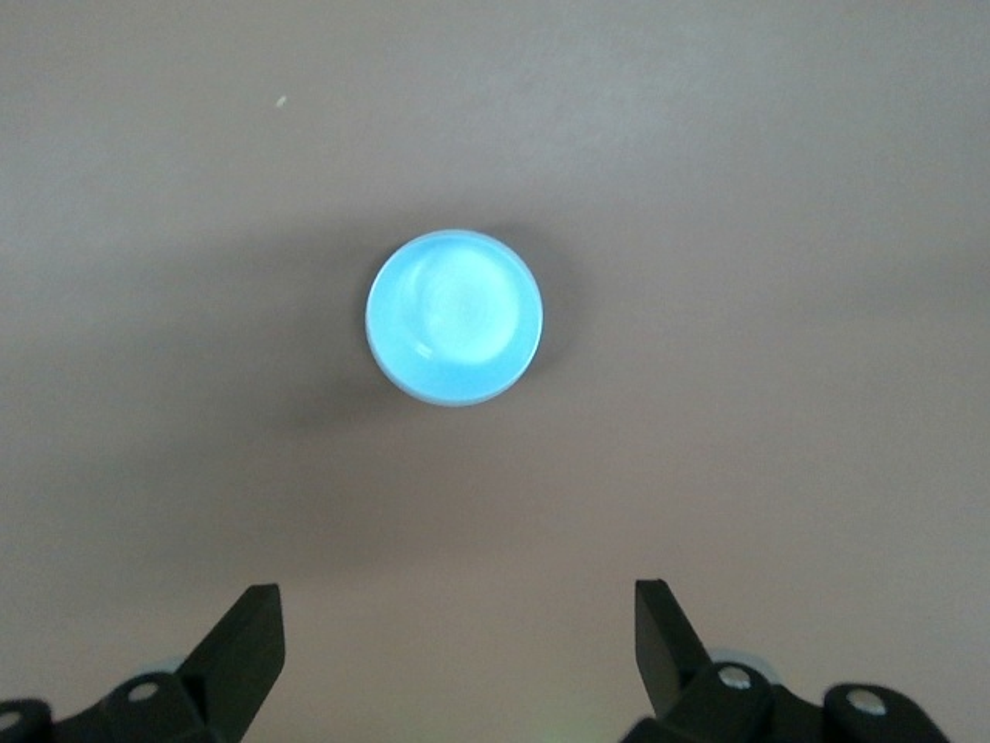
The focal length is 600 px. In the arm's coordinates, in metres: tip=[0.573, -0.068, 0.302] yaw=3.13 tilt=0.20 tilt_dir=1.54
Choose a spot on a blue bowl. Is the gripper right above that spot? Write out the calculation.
Blue bowl: at (454, 315)
Where the gripper would land: (480, 326)
Gap right in the image ≈ -0.020 m
Gap up in the image ≈ 0.009 m
Image right, in the arm's axes = (cos(yaw), sin(yaw)) = (cos(3.13), sin(3.13)) = (-1.000, 0.012)
Image up, in the arm's axes = (-sin(yaw), cos(yaw)) = (-0.012, -1.000)
Move = gap right × image right + gap up × image up = -0.020 × (-1.000, 0.012) + 0.009 × (-0.012, -1.000) = (0.020, -0.009) m
Goal = tip + move = (0.573, -0.068) + (0.020, -0.009) = (0.593, -0.077) m
Length of the move = √(0.020² + (-0.009)²) = 0.022 m
Lined up (within 0.02 m)? 0.022 ≥ 0.02, so no
